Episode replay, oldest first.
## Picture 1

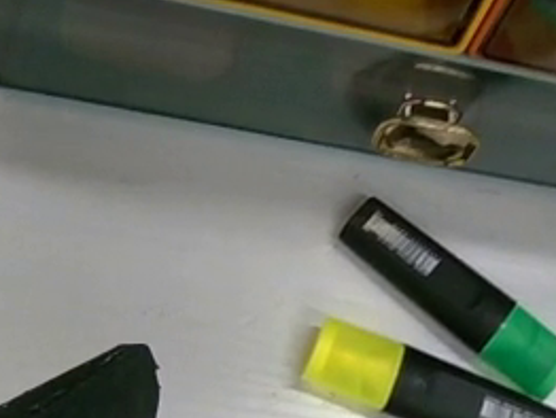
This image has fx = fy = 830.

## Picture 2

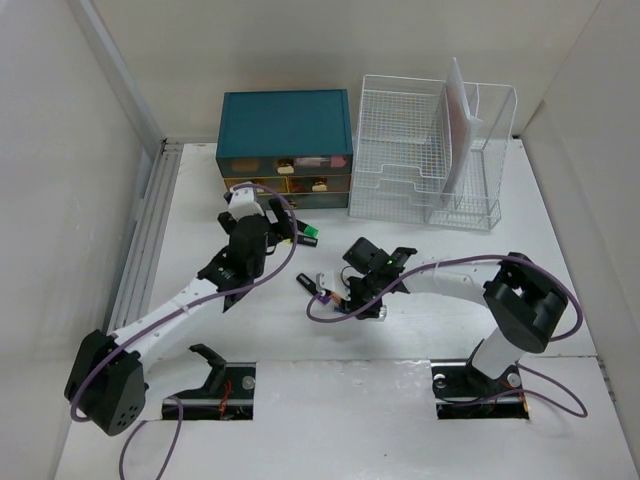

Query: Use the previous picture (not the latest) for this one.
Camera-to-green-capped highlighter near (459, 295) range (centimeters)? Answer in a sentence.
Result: From where the picture was taken, the green-capped highlighter near (459, 295) is about 31.9 cm away.
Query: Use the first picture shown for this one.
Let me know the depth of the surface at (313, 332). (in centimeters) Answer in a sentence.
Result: The estimated depth of the surface at (313, 332) from the camera is 32.0 cm.
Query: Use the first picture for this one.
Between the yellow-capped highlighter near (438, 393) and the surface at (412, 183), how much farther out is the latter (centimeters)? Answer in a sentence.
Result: Seen from the camera, the surface at (412, 183) lies further off than the yellow-capped highlighter near (438, 393) by about 5.0 cm.
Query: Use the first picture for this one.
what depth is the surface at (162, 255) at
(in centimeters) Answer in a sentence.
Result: The surface at (162, 255) is at a depth of 32.5 cm.
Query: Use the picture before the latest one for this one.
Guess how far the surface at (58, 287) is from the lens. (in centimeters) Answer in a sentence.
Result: Relative to the camera, the surface at (58, 287) sits at a depth of 31.5 cm.
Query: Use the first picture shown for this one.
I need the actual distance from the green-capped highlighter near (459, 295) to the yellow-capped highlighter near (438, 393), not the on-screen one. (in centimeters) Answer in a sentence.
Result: The direct distance between the green-capped highlighter near (459, 295) and the yellow-capped highlighter near (438, 393) works out to 4.1 cm.
